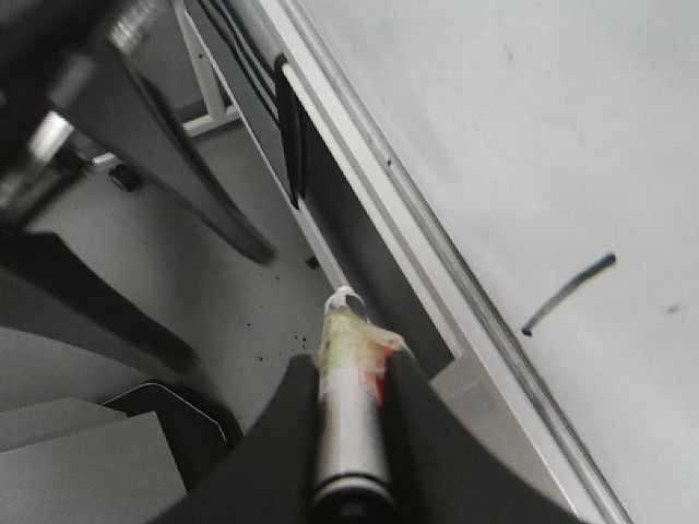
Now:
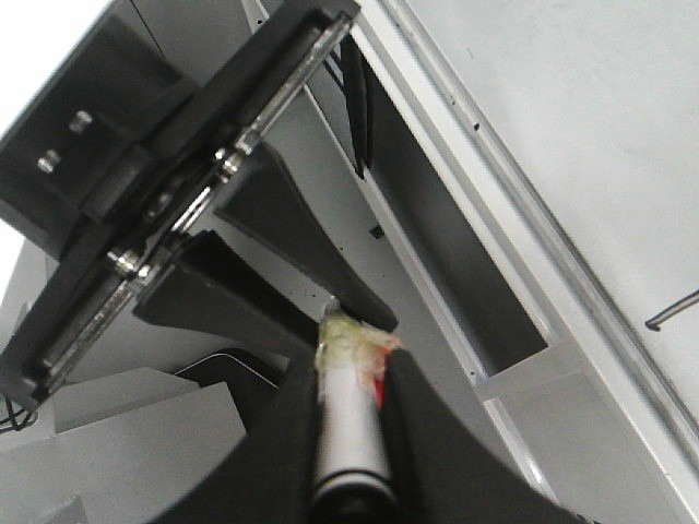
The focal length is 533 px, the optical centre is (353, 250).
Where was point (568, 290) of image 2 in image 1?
[466, 306]
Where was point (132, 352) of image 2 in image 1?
[55, 382]
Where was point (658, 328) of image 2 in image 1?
[530, 333]
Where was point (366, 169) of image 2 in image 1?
[300, 200]
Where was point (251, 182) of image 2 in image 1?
moved
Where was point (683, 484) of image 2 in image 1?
[560, 474]
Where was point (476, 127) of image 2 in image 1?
[389, 162]
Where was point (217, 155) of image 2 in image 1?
moved
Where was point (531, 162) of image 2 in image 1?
[432, 193]
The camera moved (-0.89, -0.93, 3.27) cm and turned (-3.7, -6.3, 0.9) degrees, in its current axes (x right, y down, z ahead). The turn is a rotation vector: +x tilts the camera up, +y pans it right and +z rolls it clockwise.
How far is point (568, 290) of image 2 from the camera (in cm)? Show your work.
Match in image 1: (466, 306)
Lens distortion: small
Without the rotation = (466, 306) rotated by (3.7, 6.3, -0.9) degrees = (529, 270)
Parallax in x = 529 - 568 = -39 px
Pixels from centre = 529 - 353 = 176 px
Depth = (focal length * move right - pixels from centre * move ahead) / parallax = (533 * (-0.89) - 176 * 3.27) / (-39) = (-474.37 - 575.52) / (-39) = -1049.89 / (-39) = 26.9 cm
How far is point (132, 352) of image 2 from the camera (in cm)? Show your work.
Match in image 1: (55, 382)
Lens distortion: small
Without the rotation = (55, 382) rotated by (3.7, 6.3, -0.9) degrees = (133, 344)
Parallax in y = 344 - 352 = -8 px, too small to triangulate
Estimated depth ~ 104.4 cm
